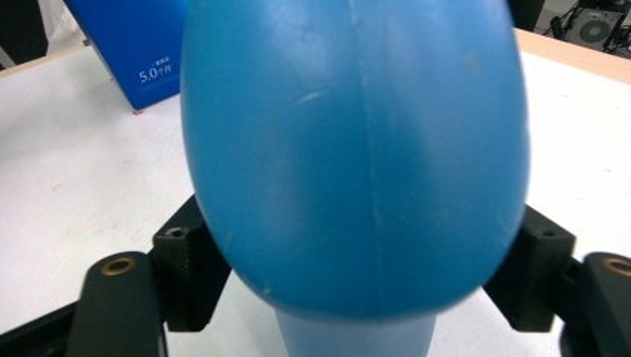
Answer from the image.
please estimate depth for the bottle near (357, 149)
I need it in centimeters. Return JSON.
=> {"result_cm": 4.2}
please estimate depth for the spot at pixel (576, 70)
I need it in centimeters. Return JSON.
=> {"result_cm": 30.9}
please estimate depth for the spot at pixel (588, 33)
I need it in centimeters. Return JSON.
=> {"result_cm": 118.3}
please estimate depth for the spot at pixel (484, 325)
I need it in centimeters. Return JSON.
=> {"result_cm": 16.5}
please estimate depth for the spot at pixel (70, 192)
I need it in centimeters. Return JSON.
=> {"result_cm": 26.0}
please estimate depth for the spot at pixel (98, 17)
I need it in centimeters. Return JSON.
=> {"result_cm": 27.1}
